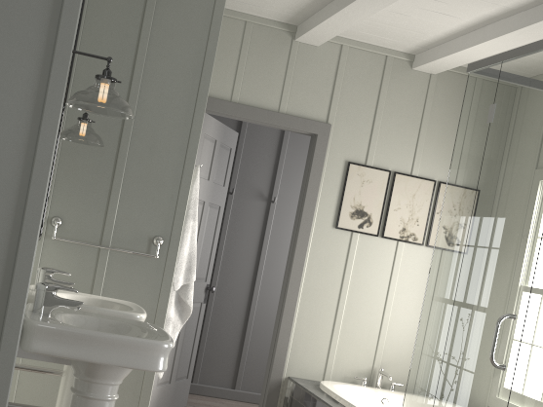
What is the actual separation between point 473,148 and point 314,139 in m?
1.90

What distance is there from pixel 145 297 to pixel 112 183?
0.63 metres

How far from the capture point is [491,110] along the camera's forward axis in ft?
13.2

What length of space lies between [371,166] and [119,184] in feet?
6.83

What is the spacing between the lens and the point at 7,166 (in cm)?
269

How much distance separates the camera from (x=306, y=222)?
5.84 metres

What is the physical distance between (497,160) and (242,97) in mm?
2273

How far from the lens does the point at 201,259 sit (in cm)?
617

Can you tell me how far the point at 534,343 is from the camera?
3309 mm

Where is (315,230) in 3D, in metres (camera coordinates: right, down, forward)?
(0.29, 0.18, 5.88)

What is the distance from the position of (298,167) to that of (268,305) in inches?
46.0

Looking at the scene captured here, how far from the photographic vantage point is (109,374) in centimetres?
308

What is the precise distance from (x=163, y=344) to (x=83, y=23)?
2.14 metres

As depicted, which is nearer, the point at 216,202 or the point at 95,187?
the point at 95,187

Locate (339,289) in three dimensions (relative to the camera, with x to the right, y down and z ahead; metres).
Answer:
(0.46, 0.59, 5.93)

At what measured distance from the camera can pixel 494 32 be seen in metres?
5.02

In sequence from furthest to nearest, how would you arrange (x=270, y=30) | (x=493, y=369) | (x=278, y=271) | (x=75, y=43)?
(x=278, y=271) > (x=270, y=30) > (x=493, y=369) > (x=75, y=43)

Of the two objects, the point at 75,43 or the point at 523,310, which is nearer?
the point at 75,43

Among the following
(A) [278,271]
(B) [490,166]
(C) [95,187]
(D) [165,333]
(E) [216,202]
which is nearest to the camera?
(D) [165,333]

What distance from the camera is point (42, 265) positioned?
14.5 feet

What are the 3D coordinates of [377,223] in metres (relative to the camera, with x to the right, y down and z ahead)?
(0.72, 0.14, 5.99)

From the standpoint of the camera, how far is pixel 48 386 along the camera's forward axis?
442 cm

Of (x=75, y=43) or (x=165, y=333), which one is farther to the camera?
(x=165, y=333)
